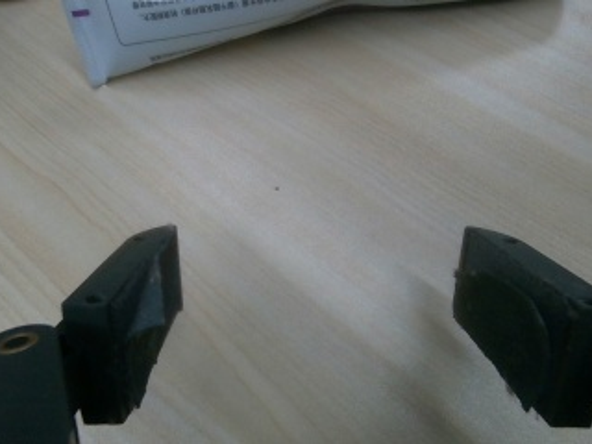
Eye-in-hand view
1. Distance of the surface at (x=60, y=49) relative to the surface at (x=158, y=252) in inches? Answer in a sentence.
Between the surface at (x=158, y=252) and the surface at (x=60, y=49), the distance is 5.6 in.
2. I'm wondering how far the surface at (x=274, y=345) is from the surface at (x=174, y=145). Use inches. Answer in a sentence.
Between the surface at (x=174, y=145) and the surface at (x=274, y=345), the distance is 3.2 in.
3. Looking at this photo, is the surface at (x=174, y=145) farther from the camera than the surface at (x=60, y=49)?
No.
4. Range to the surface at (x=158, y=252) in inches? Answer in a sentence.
The camera sees the surface at (x=158, y=252) at a depth of 3.1 in.
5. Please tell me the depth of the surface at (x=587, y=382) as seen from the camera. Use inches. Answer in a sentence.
From the lens, the surface at (x=587, y=382) is about 2.6 in away.
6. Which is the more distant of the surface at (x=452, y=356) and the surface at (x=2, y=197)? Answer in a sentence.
Between the surface at (x=452, y=356) and the surface at (x=2, y=197), the one lying at greater depth is the surface at (x=2, y=197).
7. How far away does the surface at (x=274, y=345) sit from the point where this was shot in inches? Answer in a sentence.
The surface at (x=274, y=345) has a depth from the camera of 4.6 in.
